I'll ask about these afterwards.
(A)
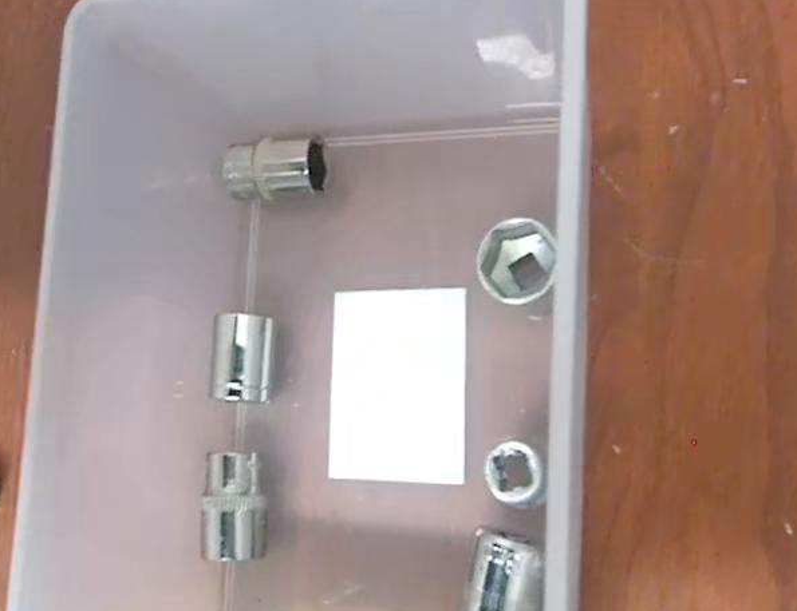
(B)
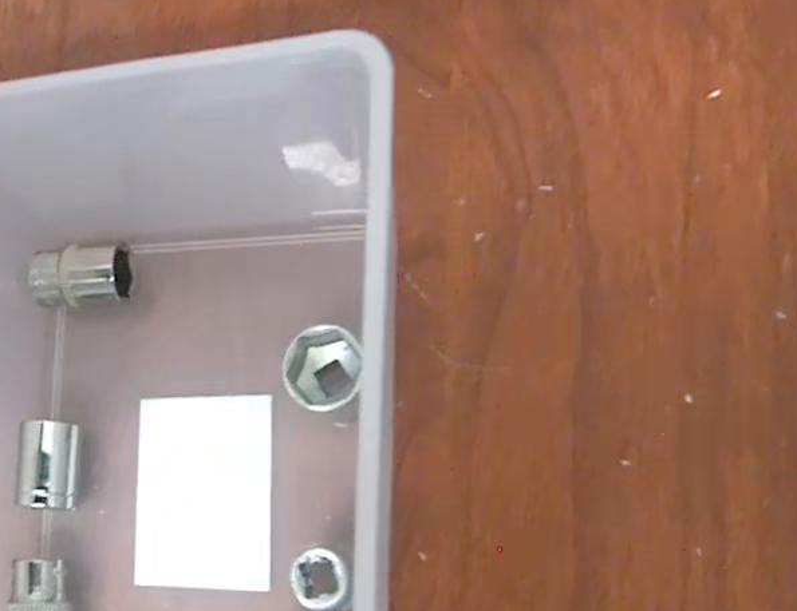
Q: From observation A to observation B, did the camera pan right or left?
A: right
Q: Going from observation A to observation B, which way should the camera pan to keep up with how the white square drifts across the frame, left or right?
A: left
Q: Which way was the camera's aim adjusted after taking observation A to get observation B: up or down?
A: up
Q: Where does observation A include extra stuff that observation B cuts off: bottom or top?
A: bottom
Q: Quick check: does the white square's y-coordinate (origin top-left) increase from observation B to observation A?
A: no
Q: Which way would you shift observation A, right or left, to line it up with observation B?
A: left
